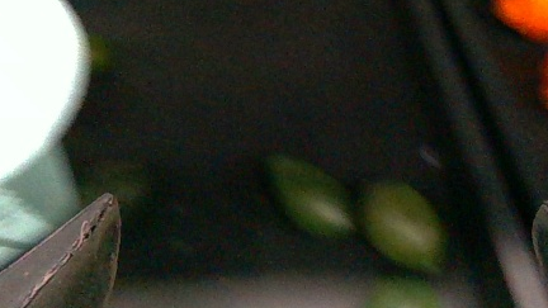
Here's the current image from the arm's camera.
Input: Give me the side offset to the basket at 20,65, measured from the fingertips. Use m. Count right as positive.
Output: -0.092
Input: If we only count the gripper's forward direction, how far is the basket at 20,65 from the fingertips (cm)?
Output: 6.9
